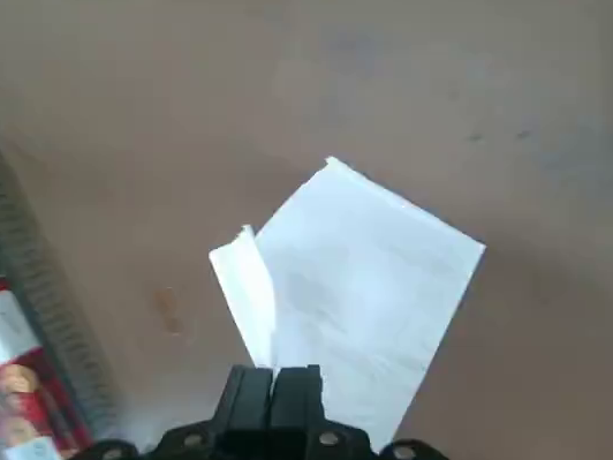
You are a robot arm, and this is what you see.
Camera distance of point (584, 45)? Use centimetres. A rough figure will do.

33 centimetres

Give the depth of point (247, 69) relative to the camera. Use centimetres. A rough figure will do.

40 centimetres

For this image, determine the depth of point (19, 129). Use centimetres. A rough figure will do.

47 centimetres

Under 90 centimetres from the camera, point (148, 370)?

yep

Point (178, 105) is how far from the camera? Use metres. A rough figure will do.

0.42 metres

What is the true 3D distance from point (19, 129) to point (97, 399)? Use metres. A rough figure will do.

0.31 metres

